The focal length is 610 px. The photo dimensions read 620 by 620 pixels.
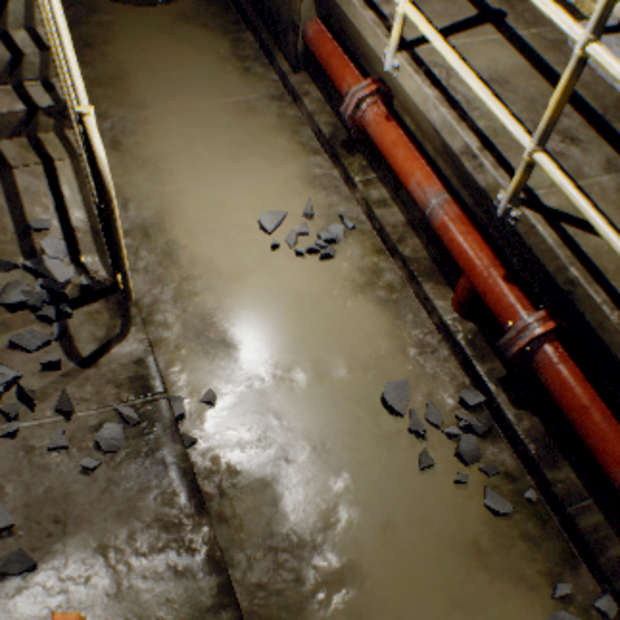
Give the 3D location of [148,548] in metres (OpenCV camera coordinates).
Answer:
(-0.72, 1.06, 2.57)

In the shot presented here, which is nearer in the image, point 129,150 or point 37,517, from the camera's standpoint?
point 37,517

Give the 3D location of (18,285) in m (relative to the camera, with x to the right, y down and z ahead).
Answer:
(-1.58, -0.12, 3.31)

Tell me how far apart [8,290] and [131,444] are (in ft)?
3.71

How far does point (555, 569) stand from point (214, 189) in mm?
3135

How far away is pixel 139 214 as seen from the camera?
411 cm

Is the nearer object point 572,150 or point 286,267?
point 572,150

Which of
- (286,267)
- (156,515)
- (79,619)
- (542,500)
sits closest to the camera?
(79,619)

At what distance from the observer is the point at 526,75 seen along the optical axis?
3.73 meters

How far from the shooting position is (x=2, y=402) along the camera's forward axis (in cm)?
286

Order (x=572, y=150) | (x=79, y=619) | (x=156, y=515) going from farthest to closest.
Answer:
(x=572, y=150), (x=156, y=515), (x=79, y=619)

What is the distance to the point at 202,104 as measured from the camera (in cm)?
493

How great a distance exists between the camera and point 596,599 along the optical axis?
2.81 meters

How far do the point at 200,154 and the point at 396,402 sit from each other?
7.76ft

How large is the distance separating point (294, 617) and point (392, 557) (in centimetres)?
55

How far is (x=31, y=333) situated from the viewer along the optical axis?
311 centimetres

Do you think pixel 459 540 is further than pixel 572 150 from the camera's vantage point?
No

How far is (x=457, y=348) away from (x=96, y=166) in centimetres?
215

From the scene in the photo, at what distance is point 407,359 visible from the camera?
3.59m

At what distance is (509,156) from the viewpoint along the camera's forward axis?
323 cm

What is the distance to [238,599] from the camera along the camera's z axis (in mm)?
2607

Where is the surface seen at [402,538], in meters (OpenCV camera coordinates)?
(0.45, 1.12, 2.89)

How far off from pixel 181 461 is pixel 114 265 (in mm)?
1184
